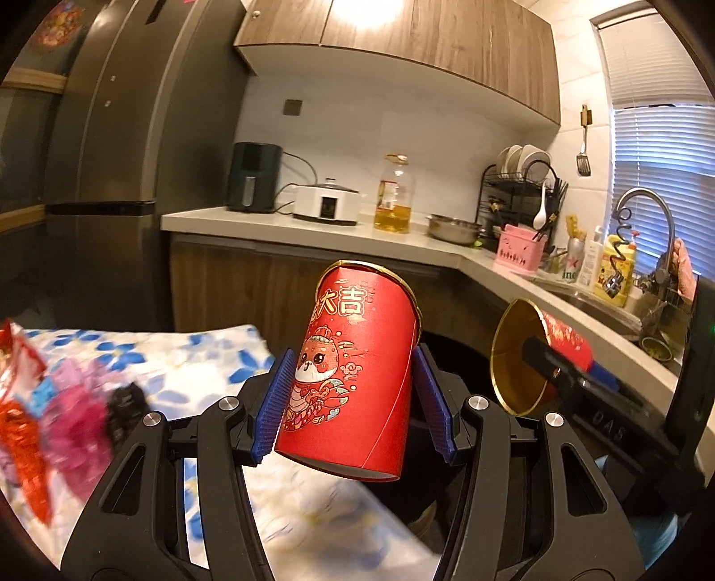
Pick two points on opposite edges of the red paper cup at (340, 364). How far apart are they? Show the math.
Real span ≈ 4.7 cm
Edges: (300, 354), (411, 383)
Span in the image = √((411 − 300)² + (383 − 354)²) = 115 px
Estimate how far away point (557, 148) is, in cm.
93.3
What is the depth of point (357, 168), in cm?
124.7
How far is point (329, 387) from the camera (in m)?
0.092
